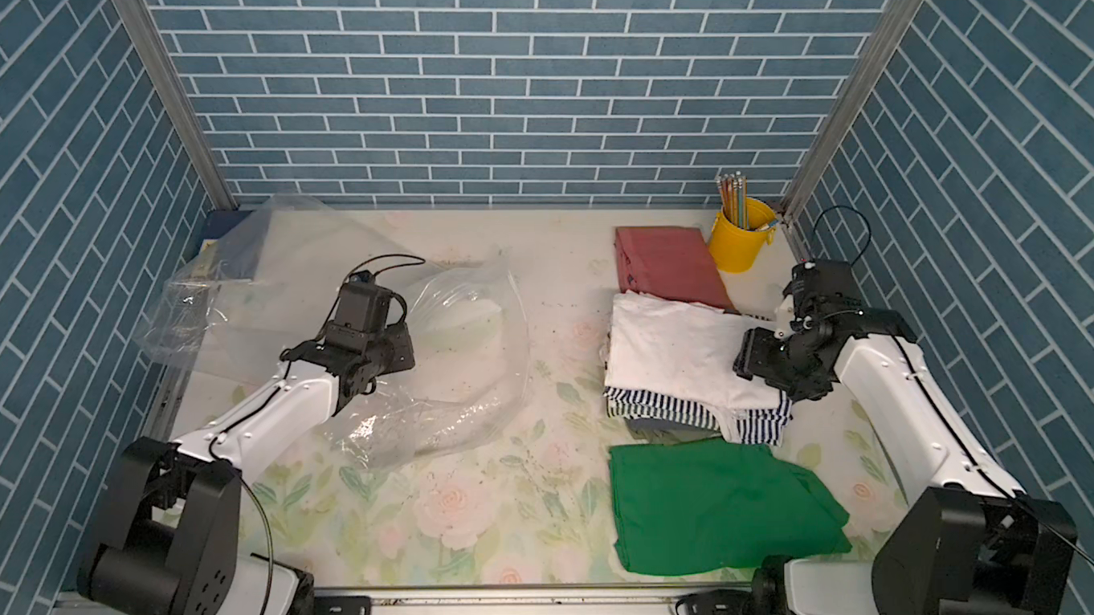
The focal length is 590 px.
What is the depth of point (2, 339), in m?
0.685
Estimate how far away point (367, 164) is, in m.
1.185
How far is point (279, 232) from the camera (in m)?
1.183
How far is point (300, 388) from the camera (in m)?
0.582
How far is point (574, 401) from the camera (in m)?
0.958
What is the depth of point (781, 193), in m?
1.254
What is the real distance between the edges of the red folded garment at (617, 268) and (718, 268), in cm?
20.4
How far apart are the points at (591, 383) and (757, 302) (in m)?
0.366
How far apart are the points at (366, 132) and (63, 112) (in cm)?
47.7
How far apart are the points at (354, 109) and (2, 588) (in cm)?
83.3
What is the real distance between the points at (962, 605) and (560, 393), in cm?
58.5
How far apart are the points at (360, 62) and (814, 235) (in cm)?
94.5
